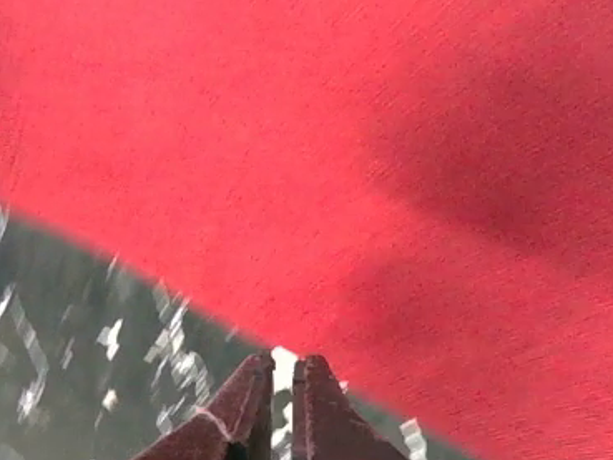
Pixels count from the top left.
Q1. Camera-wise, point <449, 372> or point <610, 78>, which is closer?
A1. point <610, 78>

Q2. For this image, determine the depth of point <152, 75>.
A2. 9 inches

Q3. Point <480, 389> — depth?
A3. 8 inches

